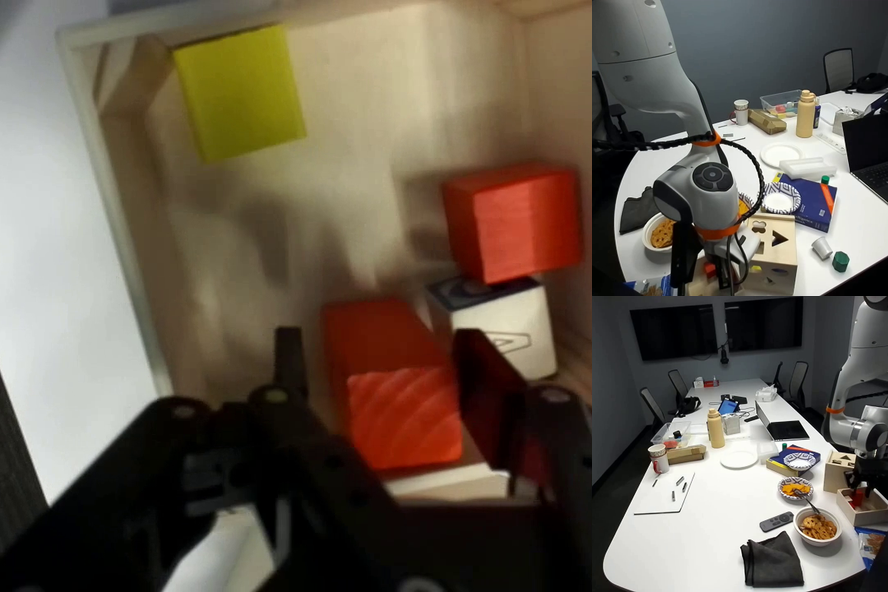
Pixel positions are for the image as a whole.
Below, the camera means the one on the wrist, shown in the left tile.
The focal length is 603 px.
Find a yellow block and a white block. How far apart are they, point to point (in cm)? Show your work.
Yellow block: pixel (242, 94), depth ≈ 16.0 cm
White block: pixel (506, 329), depth ≈ 18.5 cm
Gap in the image plane ≈ 10.2 cm
Depth gap = 18.5 − 16.0 = 2.5 cm
Total distance = √(gap in the image plane² + depth gap²) = √(10.2² + 2.5²) = 10.5 cm
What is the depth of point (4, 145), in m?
0.192
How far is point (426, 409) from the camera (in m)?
0.161
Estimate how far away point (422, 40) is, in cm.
18.8
